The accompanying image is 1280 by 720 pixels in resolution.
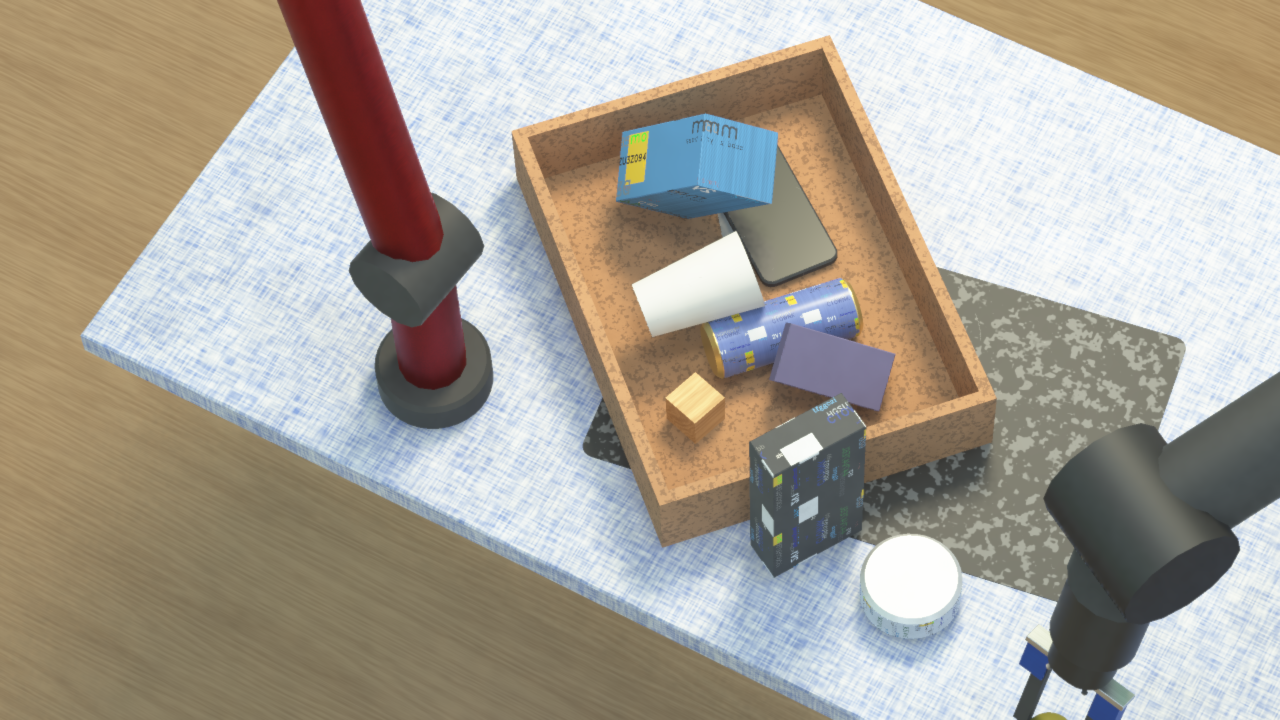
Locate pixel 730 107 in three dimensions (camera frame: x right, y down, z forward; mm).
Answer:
(81, -227, 3299)

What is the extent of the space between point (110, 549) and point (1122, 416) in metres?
1.37

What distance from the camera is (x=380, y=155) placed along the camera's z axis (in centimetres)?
287.7

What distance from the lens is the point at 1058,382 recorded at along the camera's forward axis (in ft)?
10.41

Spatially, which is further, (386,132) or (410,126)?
(410,126)

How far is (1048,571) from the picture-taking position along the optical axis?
3.08 metres

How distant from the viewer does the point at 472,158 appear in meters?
3.31

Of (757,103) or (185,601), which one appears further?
(185,601)

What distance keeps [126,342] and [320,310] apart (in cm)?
17.2

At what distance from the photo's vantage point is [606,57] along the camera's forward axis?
336.5 centimetres

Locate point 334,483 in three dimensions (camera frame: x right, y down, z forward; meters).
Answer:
(-0.343, 0.138, 4.109)

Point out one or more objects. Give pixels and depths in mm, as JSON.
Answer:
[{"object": "cup", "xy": [699, 288], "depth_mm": 3121}]

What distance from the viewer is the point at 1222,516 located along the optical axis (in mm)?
2656

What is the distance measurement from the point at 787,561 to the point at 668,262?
12.73 inches

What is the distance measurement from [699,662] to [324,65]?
1348mm

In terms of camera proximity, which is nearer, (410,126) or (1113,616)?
(1113,616)

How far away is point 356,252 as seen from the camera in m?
3.27

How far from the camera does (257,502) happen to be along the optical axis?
4100mm
